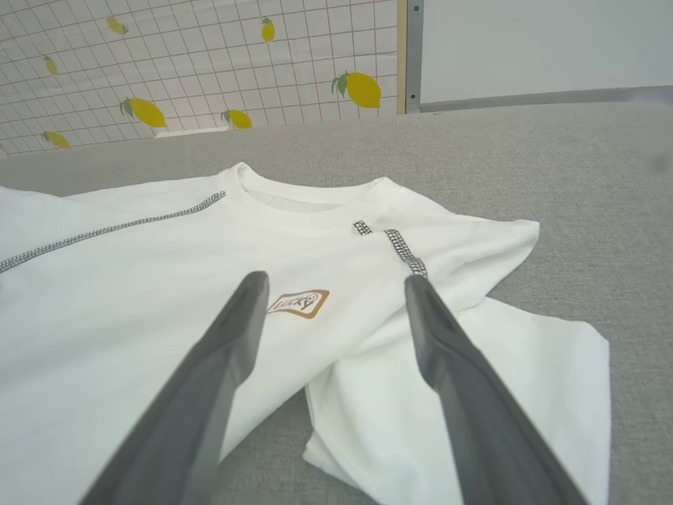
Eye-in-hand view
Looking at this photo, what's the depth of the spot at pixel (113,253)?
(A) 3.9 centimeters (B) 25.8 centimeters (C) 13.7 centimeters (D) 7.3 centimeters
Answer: (B) 25.8 centimeters
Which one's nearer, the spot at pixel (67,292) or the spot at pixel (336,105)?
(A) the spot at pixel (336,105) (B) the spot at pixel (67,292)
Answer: (B) the spot at pixel (67,292)
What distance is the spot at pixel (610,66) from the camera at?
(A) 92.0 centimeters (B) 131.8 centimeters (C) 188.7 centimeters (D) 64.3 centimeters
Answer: (A) 92.0 centimeters
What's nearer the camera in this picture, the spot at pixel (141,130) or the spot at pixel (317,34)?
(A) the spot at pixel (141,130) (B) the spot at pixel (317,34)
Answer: (B) the spot at pixel (317,34)
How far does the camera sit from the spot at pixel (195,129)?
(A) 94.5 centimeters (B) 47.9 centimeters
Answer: (A) 94.5 centimeters
